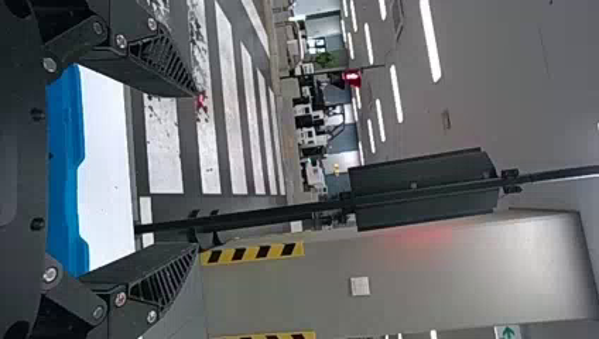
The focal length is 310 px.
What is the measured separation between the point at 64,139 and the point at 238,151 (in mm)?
3426

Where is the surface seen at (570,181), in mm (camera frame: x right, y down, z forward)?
(1779, 89, 2029)

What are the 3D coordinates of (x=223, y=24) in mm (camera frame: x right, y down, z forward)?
(-995, -1794, 3807)

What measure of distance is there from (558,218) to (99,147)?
2530 millimetres

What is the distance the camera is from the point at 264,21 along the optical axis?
21.909 feet

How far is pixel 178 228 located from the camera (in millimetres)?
1571

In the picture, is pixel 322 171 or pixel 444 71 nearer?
pixel 444 71

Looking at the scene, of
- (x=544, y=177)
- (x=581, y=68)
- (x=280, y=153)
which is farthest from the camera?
(x=280, y=153)

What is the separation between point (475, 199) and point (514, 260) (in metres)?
0.871

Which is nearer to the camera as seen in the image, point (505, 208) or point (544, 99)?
point (544, 99)

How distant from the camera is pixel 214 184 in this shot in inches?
111.34

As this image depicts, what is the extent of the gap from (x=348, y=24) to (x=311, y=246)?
654.7 cm

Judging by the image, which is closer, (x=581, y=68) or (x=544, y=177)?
(x=544, y=177)

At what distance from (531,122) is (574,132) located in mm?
417

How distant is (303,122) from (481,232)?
19.542ft

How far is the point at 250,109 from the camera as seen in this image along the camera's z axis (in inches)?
181.80

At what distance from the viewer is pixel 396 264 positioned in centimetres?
212.4

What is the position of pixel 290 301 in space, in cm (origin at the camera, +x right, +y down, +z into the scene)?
(-9.7, 97.4, 223.0)

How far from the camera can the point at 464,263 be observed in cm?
205.3

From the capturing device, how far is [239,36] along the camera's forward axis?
4.490 meters

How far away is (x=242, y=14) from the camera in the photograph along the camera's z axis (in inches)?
191.14

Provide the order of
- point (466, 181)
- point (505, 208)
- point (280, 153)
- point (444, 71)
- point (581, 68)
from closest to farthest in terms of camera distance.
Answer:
point (466, 181) < point (581, 68) < point (505, 208) < point (444, 71) < point (280, 153)

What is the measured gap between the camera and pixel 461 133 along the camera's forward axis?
3.500m
